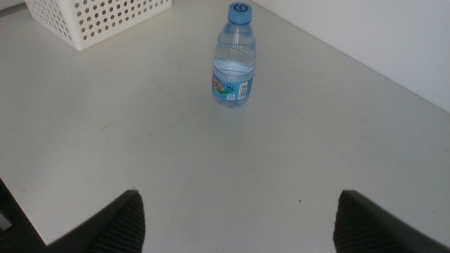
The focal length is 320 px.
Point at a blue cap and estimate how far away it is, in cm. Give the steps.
Position in the image: (242, 10)
Edges: (228, 13), (252, 13)
Size in the image = 252 − 228 = 24 px
Actual size ≈ 3.1 cm
Distance = focal length × actual size / size in the image = 320 × 3.1 / 24 = 41.3 cm
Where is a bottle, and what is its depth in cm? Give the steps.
Position in the image: (235, 55)
Edges: (215, 53), (255, 56)
Size in the image = √((255 − 215)² + (56 − 53)²) = 40 px
Actual size ≈ 5.8 cm
Distance = focal length × actual size / size in the image = 320 × 5.8 / 40 = 46.4 cm
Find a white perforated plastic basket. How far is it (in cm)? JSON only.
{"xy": [85, 21], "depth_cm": 55.3}
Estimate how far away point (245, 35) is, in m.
0.43
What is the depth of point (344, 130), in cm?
51.3
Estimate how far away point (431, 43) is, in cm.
51.6
